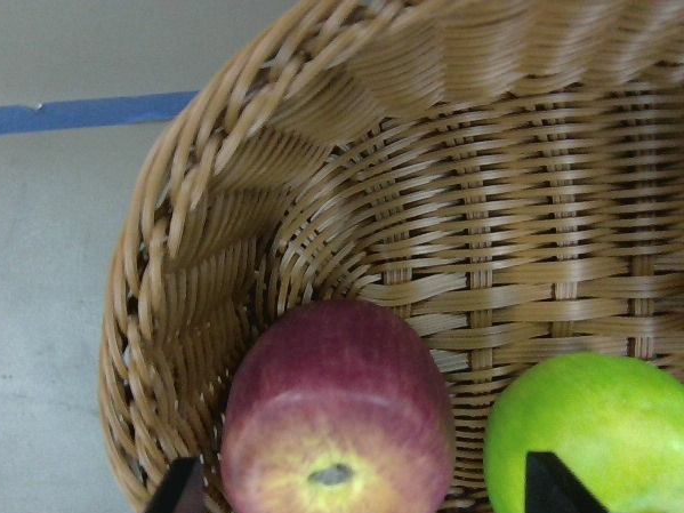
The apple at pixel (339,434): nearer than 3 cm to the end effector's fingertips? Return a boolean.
true
